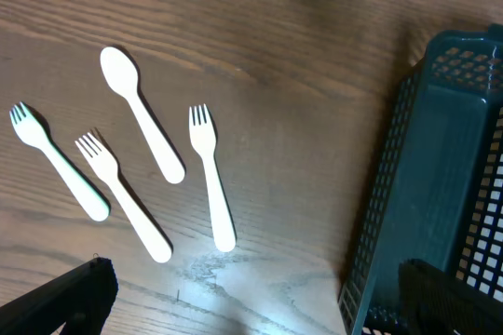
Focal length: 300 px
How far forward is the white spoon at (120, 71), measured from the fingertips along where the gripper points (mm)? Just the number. 263
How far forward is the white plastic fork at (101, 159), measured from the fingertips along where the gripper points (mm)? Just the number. 228
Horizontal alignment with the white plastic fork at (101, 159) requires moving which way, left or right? left
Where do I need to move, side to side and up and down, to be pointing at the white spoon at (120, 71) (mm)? 141 left, then 24 up
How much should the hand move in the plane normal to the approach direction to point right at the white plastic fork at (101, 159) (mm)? 164 left, then 64 down
